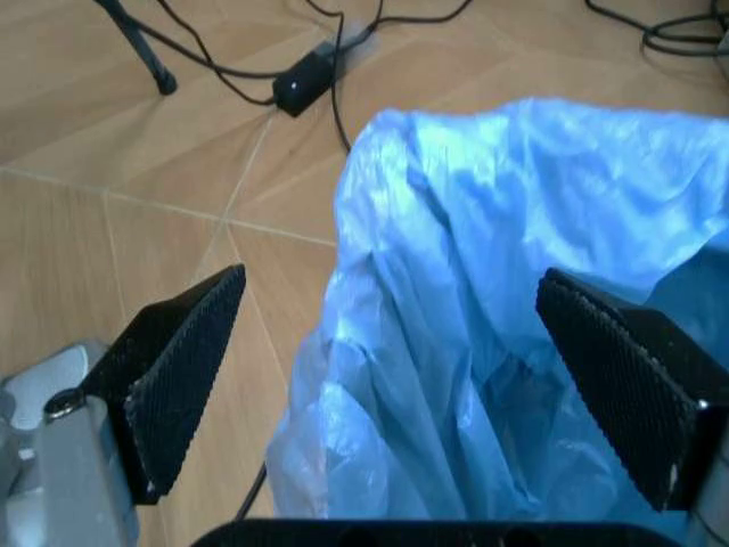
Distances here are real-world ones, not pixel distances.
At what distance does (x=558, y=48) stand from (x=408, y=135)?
0.649 m

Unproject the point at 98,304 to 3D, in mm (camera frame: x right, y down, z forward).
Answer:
(-337, 27, 463)

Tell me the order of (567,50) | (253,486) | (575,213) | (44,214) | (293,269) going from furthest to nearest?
(567,50) → (44,214) → (293,269) → (253,486) → (575,213)

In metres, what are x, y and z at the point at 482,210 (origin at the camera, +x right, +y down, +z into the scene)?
(0.051, -0.021, 0.159)

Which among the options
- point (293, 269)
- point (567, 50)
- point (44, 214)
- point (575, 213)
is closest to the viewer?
point (575, 213)

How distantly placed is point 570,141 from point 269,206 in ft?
1.397

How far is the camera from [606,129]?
0.162 m

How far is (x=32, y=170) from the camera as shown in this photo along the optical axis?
0.585 m

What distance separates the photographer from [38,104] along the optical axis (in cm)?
66.5

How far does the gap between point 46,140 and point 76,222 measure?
18.8cm

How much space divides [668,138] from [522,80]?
1.727ft

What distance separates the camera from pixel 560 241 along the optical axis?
149 mm

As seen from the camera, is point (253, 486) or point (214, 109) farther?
point (214, 109)

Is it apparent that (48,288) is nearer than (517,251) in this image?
No

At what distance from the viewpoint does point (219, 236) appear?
0.503 m

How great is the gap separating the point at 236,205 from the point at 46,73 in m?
0.519

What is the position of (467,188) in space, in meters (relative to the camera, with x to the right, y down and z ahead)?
(0.046, -0.029, 0.161)

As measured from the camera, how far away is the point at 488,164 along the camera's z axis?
163mm

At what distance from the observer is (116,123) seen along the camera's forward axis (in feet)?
2.054

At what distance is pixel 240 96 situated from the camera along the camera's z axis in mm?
644

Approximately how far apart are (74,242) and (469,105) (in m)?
0.612

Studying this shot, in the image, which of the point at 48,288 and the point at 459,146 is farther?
the point at 48,288

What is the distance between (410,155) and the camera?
0.161 metres
